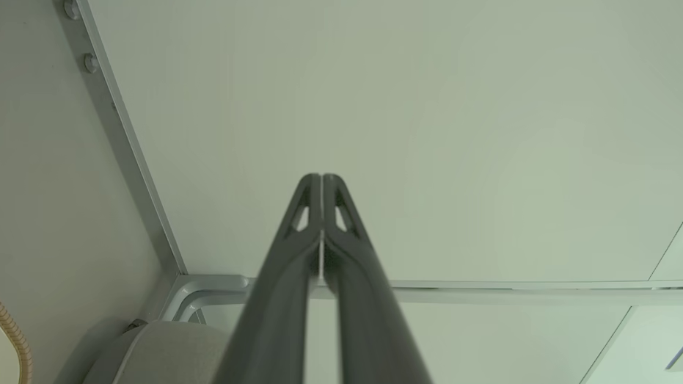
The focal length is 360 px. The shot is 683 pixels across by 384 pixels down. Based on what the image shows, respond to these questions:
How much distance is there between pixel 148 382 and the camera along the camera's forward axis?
0.588 meters

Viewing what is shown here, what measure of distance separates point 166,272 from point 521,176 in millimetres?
871

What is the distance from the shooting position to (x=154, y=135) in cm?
66.0

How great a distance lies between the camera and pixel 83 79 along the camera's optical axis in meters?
0.614

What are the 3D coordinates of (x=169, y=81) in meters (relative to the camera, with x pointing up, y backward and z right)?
(0.196, -0.595, -0.302)

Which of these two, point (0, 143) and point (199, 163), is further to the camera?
point (199, 163)

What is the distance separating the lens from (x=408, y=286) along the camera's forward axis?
34.98 inches

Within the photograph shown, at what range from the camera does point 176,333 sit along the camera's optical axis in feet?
2.236

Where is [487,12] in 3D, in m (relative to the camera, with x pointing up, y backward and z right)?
(0.263, -0.520, 0.214)

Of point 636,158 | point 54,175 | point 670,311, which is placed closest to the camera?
point 54,175

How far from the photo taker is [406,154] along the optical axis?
26.57 inches

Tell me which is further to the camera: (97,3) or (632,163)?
(632,163)

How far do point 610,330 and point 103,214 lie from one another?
1.176 metres

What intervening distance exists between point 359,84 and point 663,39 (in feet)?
1.470

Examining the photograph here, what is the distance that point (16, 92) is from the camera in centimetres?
47.8

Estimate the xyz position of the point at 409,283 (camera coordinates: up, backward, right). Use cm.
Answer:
(-21.5, -88.2, 16.0)

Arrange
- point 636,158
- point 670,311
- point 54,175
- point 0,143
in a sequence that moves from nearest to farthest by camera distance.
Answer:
point 0,143 → point 54,175 → point 636,158 → point 670,311

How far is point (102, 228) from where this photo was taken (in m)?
0.686

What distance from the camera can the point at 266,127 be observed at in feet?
2.126

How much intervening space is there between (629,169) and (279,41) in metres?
0.647

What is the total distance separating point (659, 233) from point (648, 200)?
10.4cm

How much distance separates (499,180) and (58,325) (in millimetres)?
825

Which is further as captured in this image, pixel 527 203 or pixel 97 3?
pixel 527 203
